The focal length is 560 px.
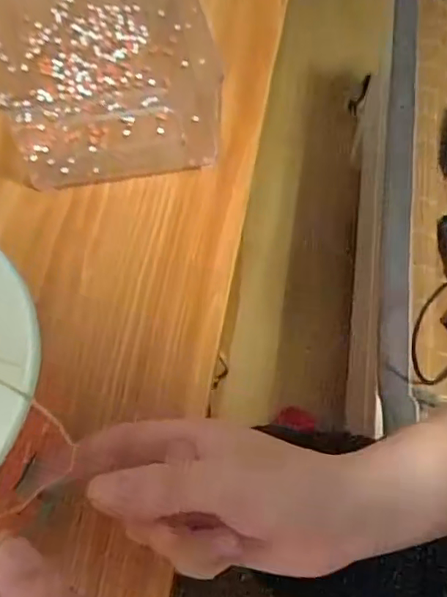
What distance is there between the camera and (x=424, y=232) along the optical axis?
883 millimetres

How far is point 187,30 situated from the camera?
544mm

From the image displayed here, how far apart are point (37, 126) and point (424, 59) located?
3.023 feet

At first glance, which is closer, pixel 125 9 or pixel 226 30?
pixel 125 9

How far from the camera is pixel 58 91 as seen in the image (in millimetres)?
501

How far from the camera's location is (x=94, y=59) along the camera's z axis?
1.717 ft

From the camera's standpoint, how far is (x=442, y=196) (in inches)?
35.37

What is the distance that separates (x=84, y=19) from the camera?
550 millimetres

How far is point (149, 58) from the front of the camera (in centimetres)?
52.6

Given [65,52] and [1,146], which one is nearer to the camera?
[1,146]

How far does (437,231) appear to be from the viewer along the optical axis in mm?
883

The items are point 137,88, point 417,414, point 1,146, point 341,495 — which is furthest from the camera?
point 417,414

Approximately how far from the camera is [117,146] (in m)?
0.471

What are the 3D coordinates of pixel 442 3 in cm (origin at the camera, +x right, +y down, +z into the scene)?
(40.2, -52.8, 108.7)

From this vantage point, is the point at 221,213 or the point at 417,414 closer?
the point at 221,213

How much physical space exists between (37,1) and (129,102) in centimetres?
15.3

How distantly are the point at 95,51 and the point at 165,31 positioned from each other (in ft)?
0.216

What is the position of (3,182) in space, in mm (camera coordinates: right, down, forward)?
(-168, -86, 458)

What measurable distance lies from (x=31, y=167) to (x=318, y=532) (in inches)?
13.76

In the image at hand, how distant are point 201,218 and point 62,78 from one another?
16.9 centimetres

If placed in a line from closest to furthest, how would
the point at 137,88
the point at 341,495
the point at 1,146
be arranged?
1. the point at 341,495
2. the point at 1,146
3. the point at 137,88

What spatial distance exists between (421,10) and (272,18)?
0.502 metres

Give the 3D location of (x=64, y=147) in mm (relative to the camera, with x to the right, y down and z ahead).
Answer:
(-124, -115, 469)
